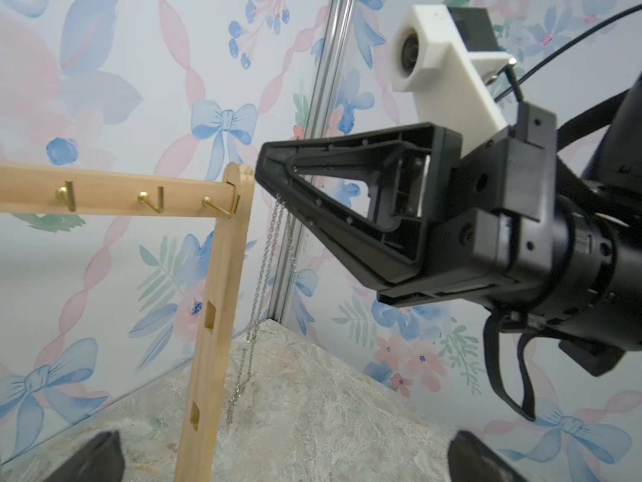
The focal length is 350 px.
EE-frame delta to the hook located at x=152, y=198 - 7.9cm to the left, 2.0cm up and 13.2cm forward.
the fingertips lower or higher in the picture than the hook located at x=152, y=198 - Lower.
